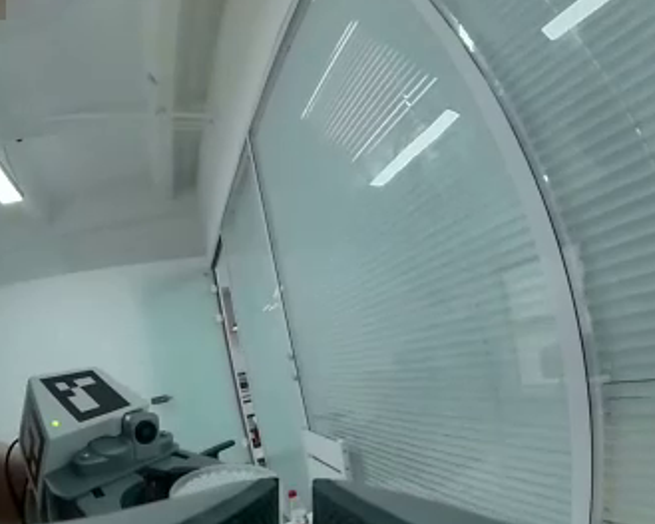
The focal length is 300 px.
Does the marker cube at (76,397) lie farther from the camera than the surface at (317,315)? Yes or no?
no

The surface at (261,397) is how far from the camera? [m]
around 1.758 metres

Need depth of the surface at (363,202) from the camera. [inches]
around 31.1 inches

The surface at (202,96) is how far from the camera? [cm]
around 251.1 centimetres

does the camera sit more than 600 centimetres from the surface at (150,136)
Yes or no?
no

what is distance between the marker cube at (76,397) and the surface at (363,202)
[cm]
around 73.2 centimetres

